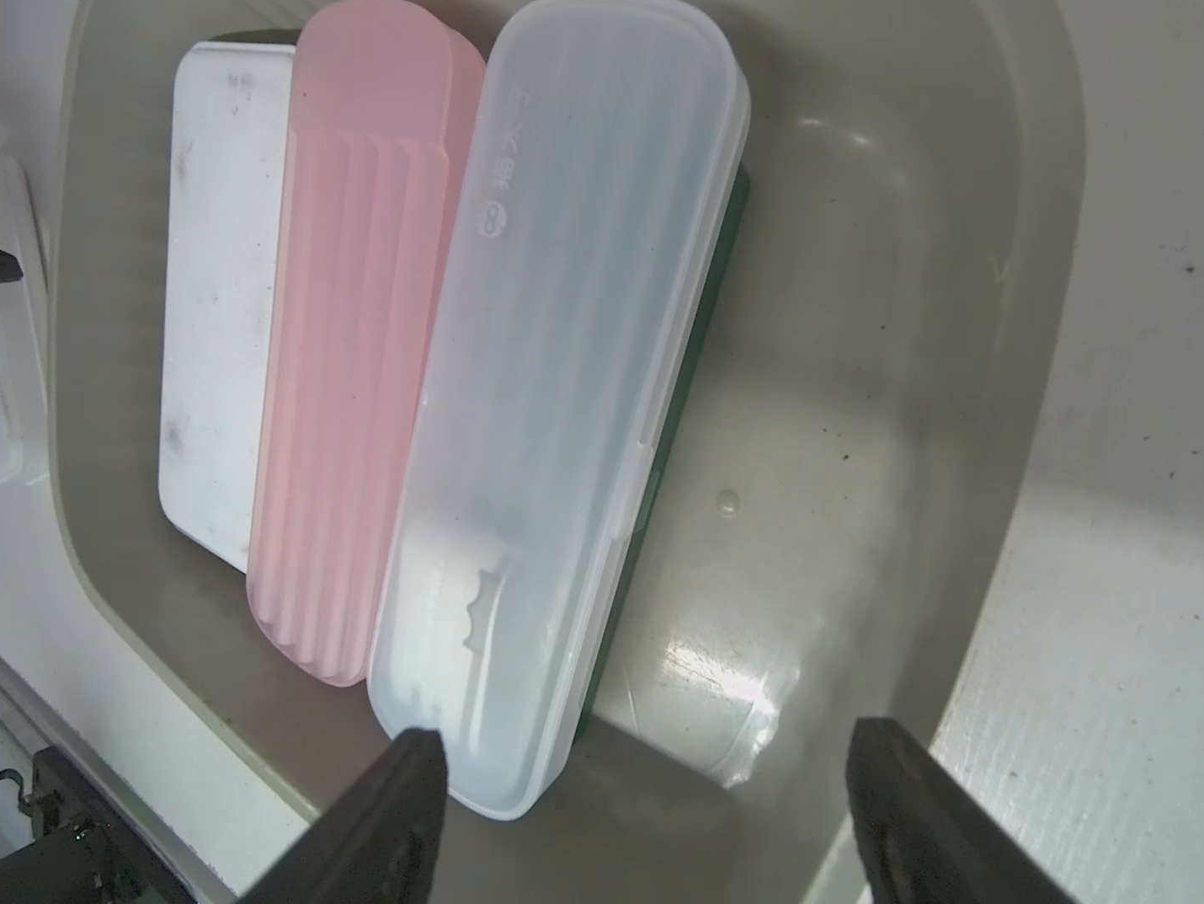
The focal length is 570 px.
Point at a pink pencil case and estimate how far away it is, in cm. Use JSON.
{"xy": [386, 70], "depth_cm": 17.6}
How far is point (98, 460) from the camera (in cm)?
25.4
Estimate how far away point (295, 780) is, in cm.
18.8
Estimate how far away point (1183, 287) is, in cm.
12.9
